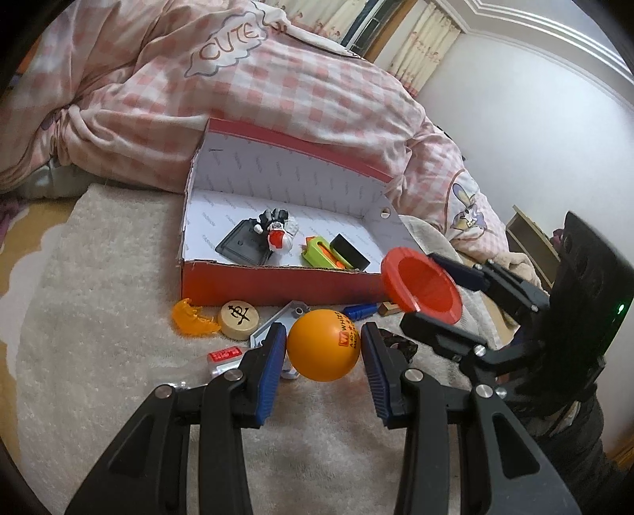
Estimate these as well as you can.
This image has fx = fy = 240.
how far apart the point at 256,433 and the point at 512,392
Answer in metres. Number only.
0.146
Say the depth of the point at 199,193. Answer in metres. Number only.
0.252
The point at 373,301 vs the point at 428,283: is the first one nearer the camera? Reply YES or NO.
NO
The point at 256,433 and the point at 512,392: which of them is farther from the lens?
point at 256,433
